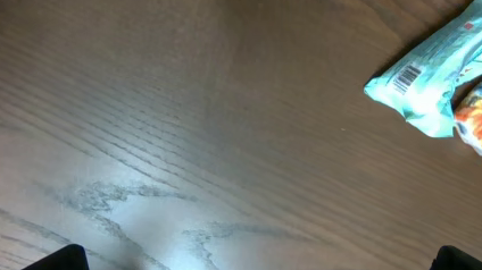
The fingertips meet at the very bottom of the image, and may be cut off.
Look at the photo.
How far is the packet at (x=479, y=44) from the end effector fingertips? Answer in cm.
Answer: 25.1 centimetres
